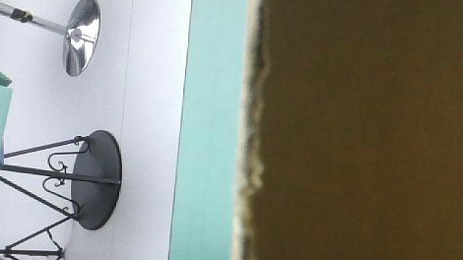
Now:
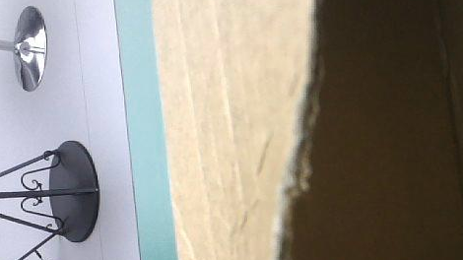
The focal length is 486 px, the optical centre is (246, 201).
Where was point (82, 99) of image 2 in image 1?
[122, 93]
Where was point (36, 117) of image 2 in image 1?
[75, 102]
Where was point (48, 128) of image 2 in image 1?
[84, 114]
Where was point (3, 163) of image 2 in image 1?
[33, 140]
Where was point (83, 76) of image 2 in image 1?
[128, 71]
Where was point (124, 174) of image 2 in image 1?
[149, 172]
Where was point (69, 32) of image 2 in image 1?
[123, 26]
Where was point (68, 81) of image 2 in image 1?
[112, 73]
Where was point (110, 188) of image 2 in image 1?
[133, 183]
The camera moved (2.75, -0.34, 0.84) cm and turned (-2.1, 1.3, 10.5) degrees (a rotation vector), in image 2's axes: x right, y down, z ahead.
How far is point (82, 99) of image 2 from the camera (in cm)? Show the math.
In image 1: (122, 93)
Lens distortion: small
With the camera's turn undone = (122, 93) rotated by (2.1, -1.3, -10.5) degrees = (90, 99)
Parallax in x = 90 - 82 = 8 px, too small to triangulate
Estimated depth ≈ 186.9 cm
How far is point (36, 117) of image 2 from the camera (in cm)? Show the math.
In image 1: (75, 102)
Lens distortion: small
With the camera's turn undone = (75, 102) rotated by (2.1, -1.3, -10.5) degrees = (44, 117)
Parallax in x = 44 - 36 = 8 px, too small to triangulate
Estimated depth ≈ 213.9 cm
